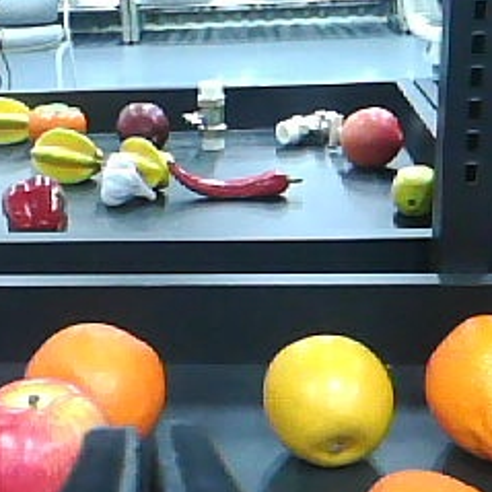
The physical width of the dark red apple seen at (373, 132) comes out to 0.08 metres.
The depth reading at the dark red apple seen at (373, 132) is 1.29 metres.
